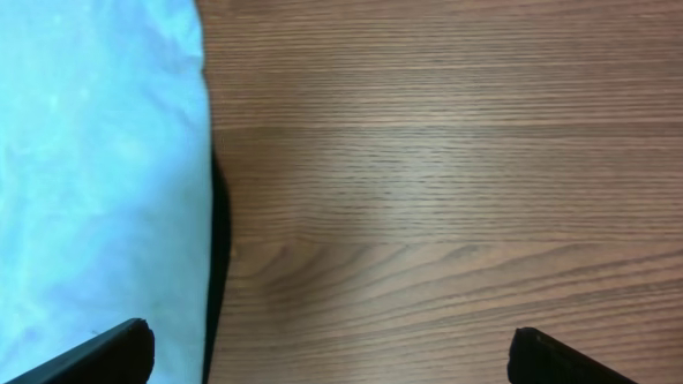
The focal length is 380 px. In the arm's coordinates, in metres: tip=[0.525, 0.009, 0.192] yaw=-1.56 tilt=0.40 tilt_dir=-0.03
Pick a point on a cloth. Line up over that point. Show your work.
Cloth: at (87, 188)
Spot straight below the gripper: (328, 238)
Gap right in the picture ~ -0.174 m
Gap up in the picture ~ 0.038 m
Picture right, in the arm's axes = (cos(yaw), sin(yaw)) = (cos(-1.56), sin(-1.56)) = (0.011, -1.000)
Picture up, in the arm's axes = (-sin(yaw), cos(yaw)) = (1.000, 0.011)
Move = gap right * picture right + gap up * picture up = -0.174 * (0.011, -1.000) + 0.038 * (1.000, 0.011) = (0.036, 0.174) m
Goal = tip + move = (0.525, 0.009) + (0.036, 0.174) = (0.561, 0.183) m
Length of the move = sqrt(0.036**2 + 0.174**2) = 0.178 m
Lined up to begin with (within 0.02 m)? 0.178 >= 0.02, so no
